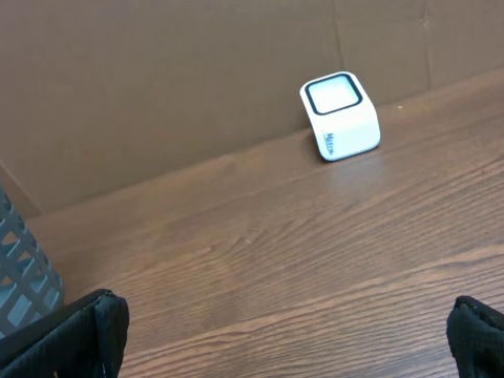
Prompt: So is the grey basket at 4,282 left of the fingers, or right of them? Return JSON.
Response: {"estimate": "left"}

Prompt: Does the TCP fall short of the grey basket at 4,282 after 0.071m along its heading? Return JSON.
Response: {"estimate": true}

